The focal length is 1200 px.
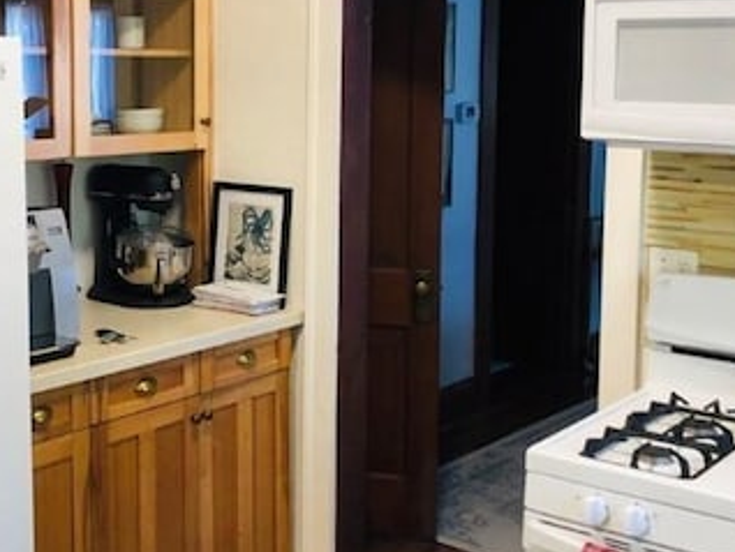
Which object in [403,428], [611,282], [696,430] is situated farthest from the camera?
[403,428]

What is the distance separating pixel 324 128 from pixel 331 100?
0.26ft

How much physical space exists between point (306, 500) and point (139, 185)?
3.37ft

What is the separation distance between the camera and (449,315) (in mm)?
5193

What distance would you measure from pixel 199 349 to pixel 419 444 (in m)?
1.16

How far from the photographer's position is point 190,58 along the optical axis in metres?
3.47

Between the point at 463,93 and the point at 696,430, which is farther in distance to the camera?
the point at 463,93

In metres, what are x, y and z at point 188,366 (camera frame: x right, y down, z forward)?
(-0.47, 0.23, 3.12)

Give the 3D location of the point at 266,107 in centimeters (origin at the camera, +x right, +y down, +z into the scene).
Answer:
(-29, -49, 342)

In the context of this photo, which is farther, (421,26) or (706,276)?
(421,26)

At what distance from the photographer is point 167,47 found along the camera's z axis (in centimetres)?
346

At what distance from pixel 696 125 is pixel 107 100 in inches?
69.3

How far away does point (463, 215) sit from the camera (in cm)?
516

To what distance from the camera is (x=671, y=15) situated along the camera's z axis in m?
2.22

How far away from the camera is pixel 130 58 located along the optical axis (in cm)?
339

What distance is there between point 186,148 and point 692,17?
1.71m

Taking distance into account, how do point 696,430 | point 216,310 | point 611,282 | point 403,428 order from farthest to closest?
1. point 403,428
2. point 216,310
3. point 611,282
4. point 696,430

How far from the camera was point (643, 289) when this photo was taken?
2.72 m

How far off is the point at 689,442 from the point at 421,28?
6.45ft

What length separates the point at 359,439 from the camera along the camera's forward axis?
11.7ft

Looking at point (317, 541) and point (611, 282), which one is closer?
point (611, 282)

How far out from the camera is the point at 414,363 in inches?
159

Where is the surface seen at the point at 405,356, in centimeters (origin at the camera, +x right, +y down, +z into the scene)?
(12, 27, 403)
